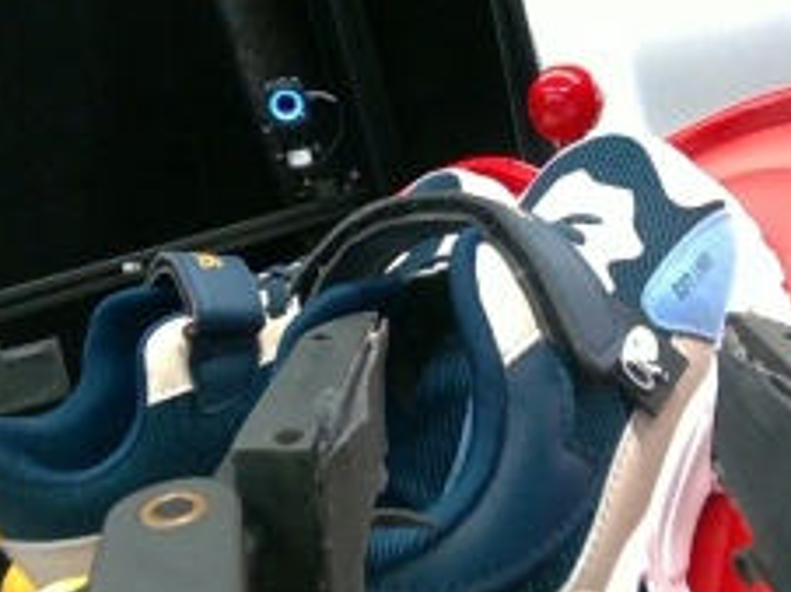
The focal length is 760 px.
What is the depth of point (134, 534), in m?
0.063
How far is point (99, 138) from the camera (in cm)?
115.7
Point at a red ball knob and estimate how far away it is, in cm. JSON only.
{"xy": [568, 103], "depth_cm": 30.9}
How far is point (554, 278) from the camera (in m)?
0.148
